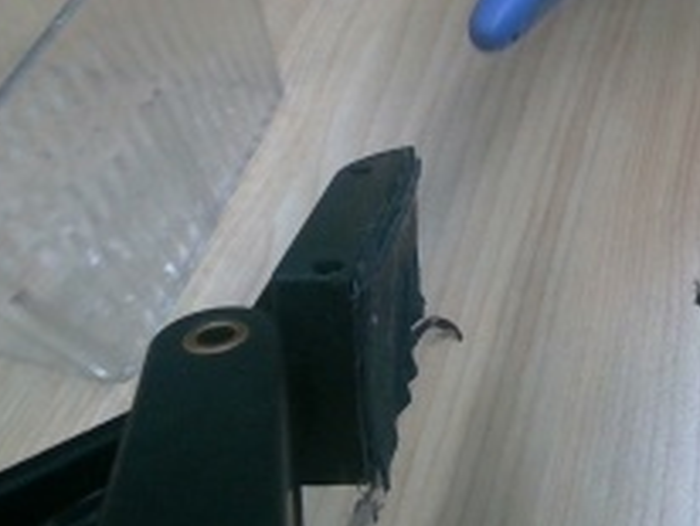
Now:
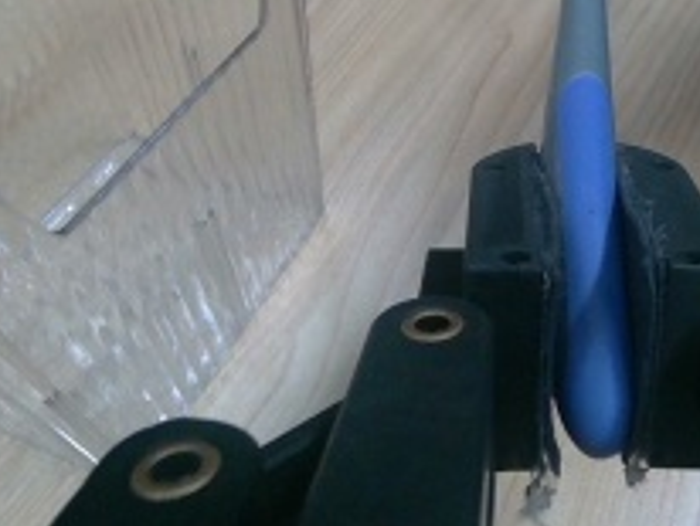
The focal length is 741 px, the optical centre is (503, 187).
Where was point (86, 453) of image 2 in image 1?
[80, 358]
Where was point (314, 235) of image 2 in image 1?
[277, 118]
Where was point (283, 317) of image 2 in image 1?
[257, 203]
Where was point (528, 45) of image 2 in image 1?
out of view
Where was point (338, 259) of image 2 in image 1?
[305, 139]
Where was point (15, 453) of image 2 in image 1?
[2, 369]
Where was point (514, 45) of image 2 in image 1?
out of view
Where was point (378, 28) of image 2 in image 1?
out of view
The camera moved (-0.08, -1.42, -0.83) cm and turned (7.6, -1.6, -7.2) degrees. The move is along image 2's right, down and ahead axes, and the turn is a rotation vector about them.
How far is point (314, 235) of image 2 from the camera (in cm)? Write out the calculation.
In image 1: (277, 118)
Lens distortion: small
Corrected for the turn = (277, 118) rotated by (-7.6, 1.6, 7.2) degrees = (305, 190)
Parallax in y = 190 − 235 = -45 px
Pixels from centre = 190 − 187 = 3 px
Depth = (focal length × move down − pixels from centre × move ahead) ÷ parallax = (741 × (-1.42) − 3 × (-0.83)) ÷ (-45) = (-1052.22 − (-2.49)) ÷ (-45) = -1049.73 ÷ (-45) = 23.3 cm
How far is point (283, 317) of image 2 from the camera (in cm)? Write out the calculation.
In image 1: (257, 203)
Lens distortion: small
Corrected for the turn = (257, 203) rotated by (-7.6, 1.6, 7.2) degrees = (271, 271)
Parallax in y = 271 − 317 = -46 px
Pixels from centre = 271 − 187 = 84 px
Depth = (focal length × move down − pixels from centre × move ahead) ÷ parallax = (741 × (-1.42) − 84 × (-0.83)) ÷ (-46) = (-1052.22 − (-69.72)) ÷ (-46) = -982.5 ÷ (-46) = 21.4 cm
